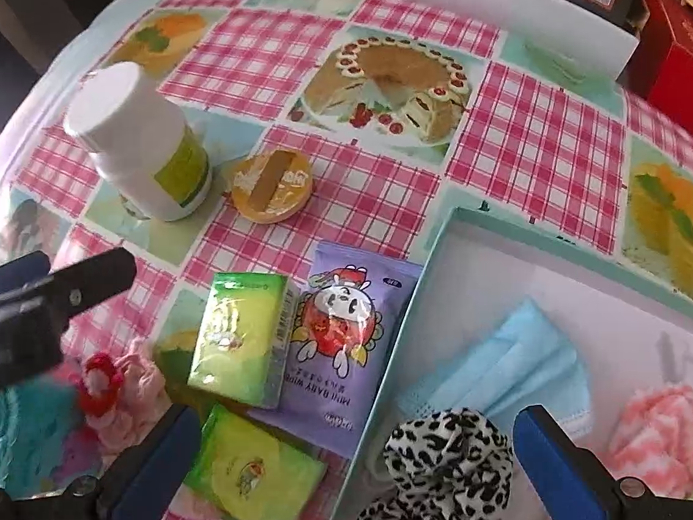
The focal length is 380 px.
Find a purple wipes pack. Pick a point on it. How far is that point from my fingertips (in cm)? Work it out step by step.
Where the fingertips would meet: at (357, 399), depth ≈ 12.9 cm
Purple wipes pack: at (355, 296), depth ≈ 18.1 cm
Ahead = object depth - fingertip depth = 18.1 - 12.9 = 5.2 cm
Right of the fingertips ≈ 0.0 cm
Down from the fingertips ≈ -3.6 cm
Straight-line distance = √(ahead² + right² + down²) = √(5.2² + 0.0² + (-3.6)²) = 6.3 cm
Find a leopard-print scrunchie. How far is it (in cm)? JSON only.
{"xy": [451, 465], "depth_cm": 14.1}
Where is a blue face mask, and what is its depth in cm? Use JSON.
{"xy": [525, 365], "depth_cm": 16.4}
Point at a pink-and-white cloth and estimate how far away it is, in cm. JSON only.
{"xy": [661, 446], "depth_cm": 13.2}
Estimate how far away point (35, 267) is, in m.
0.159
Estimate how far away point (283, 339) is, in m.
0.180
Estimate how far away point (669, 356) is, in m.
0.178
